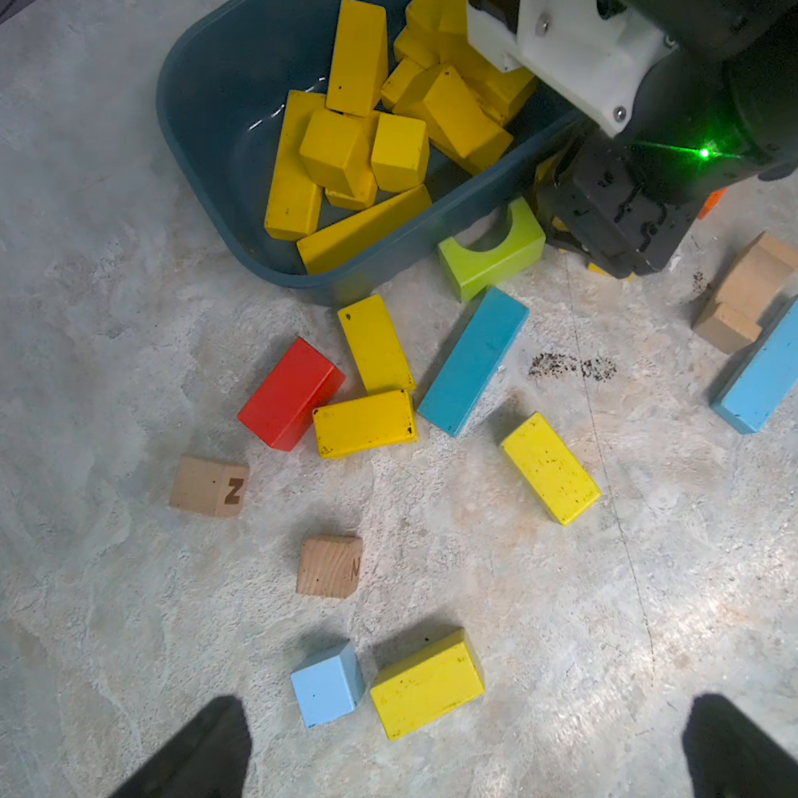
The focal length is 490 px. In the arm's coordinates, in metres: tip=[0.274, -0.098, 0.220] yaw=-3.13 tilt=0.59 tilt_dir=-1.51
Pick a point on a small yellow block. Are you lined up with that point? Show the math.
Small yellow block: at (366, 423)
Where the gripper would land: (478, 561)
Error right in the image ≈ -0.065 m
Error up in the image ≈ 0.078 m
Image right, in the arm's axes = (cos(yaw), sin(yaw)) = (cos(-3.13), sin(-3.13)) = (-1.000, -0.012)
Image up, in the arm's axes = (-sin(yaw), cos(yaw)) = (0.012, -1.000)
Move = error right × image right + error up × image up = -0.065 × (-1.000, -0.012) + 0.078 × (0.012, -1.000) = (0.066, -0.077) m
New position = tip + move = (0.274, -0.098) + (0.066, -0.077) = (0.340, -0.175) m
Distance to move = √(0.066² + (-0.077)²) = 0.101 m
Lined up (within 0.02 m)? 0.101 ≥ 0.02, so no
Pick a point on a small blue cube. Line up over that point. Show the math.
Small blue cube: at (327, 683)
Where the gripper would land: (478, 561)
Error right in the image ≈ -0.085 m
Error up in the image ≈ -0.057 m
Image right, in the arm's axes = (cos(yaw), sin(yaw)) = (cos(-3.13), sin(-3.13)) = (-1.000, -0.012)
Image up, in the arm's axes = (-sin(yaw), cos(yaw)) = (0.012, -1.000)
Move = error right × image right + error up × image up = -0.085 × (-1.000, -0.012) + (-0.057) × (0.012, -1.000) = (0.084, 0.058) m
New position = tip + move = (0.274, -0.098) + (0.084, 0.058) = (0.358, -0.040) m
Distance to move = √(0.084² + 0.058²) = 0.102 m
Lined up to begin with (within 0.02 m)? 0.102 ≥ 0.02, so no
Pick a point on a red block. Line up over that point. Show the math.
Red block: at (303, 382)
Where the gripper would land: (478, 561)
Error right in the image ≈ -0.102 m
Error up in the image ≈ 0.101 m
Image right, in the arm's axes = (cos(yaw), sin(yaw)) = (cos(-3.13), sin(-3.13)) = (-1.000, -0.012)
Image up, in the arm's axes = (-sin(yaw), cos(yaw)) = (0.012, -1.000)
Move = error right × image right + error up × image up = -0.102 × (-1.000, -0.012) + 0.101 × (0.012, -1.000) = (0.103, -0.100) m
New position = tip + move = (0.274, -0.098) + (0.103, -0.100) = (0.377, -0.198) m
Distance to move = √(0.103² + (-0.100)²) = 0.144 m
Lined up to begin with (within 0.02 m)? 0.144 ≥ 0.02, so no
